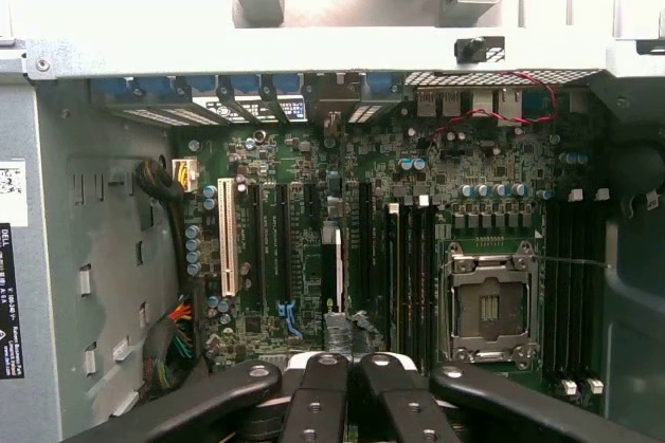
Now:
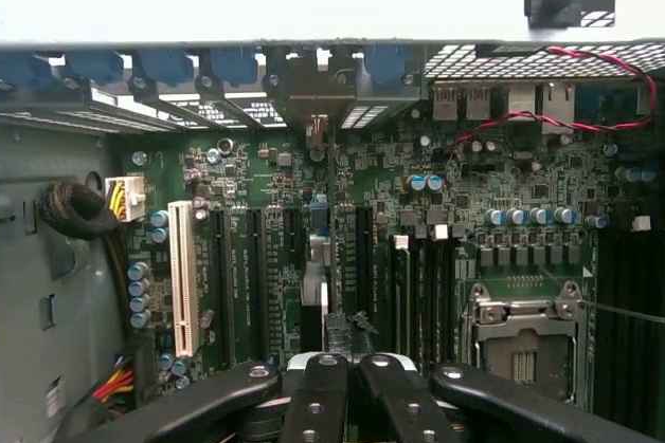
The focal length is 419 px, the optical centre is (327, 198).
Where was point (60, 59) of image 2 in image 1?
[173, 77]
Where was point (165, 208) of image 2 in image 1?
[214, 183]
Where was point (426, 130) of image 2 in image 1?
[412, 124]
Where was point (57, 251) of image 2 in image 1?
[143, 211]
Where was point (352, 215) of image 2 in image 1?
[356, 189]
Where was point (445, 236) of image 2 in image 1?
[426, 203]
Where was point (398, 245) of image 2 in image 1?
[391, 211]
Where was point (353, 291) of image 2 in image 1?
[356, 248]
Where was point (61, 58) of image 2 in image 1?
[174, 77]
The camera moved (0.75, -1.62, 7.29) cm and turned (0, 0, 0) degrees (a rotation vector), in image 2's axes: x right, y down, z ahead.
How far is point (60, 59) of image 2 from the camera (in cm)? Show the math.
Match in image 1: (173, 77)
Lens distortion: small
Without the rotation = (173, 77) rotated by (0, 0, 0) degrees = (173, 77)
Disparity in x = 173 - 60 = 113 px
Pixels from centre = 173 - 327 = -154 px
Depth = (focal length · move right - pixels from centre · move ahead) / disparity = (419 · 0.75 - (-154) · 7.29) / 113 = (314.25 - (-1122.66)) / 113 = 1436.91 / 113 = 12.7 cm
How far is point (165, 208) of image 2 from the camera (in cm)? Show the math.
Match in image 1: (214, 183)
Lens distortion: small
Without the rotation = (214, 183) rotated by (0, 0, 0) degrees = (214, 183)
Disparity in x = 214 - 165 = 49 px
Pixels from centre = 214 - 327 = -113 px
Depth = (focal length · move right - pixels from centre · move ahead) / disparity = (419 · 0.75 - (-113) · 7.29) / 49 = (314.25 - (-823.77)) / 49 = 1138.02 / 49 = 23.2 cm
